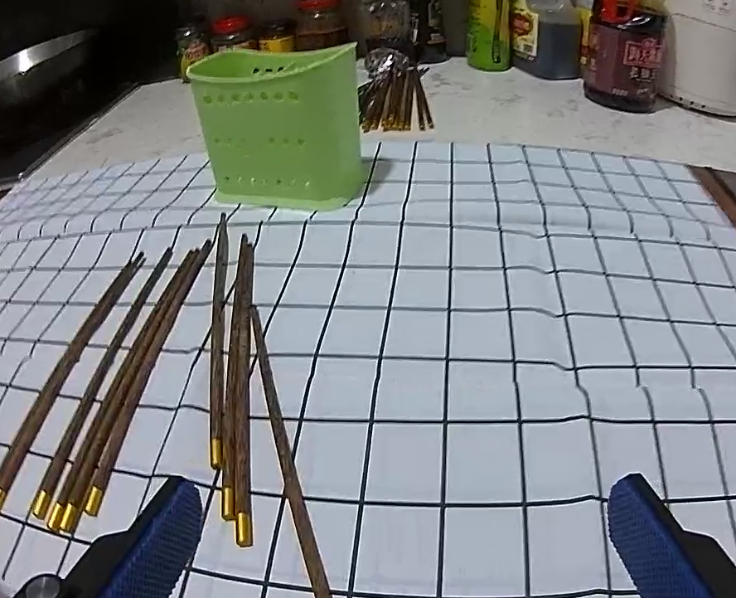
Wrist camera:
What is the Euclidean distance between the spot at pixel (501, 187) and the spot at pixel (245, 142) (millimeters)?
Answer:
236mm.
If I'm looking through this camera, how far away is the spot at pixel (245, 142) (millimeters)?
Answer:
432mm.
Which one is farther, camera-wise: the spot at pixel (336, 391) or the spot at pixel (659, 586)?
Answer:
The spot at pixel (336, 391).
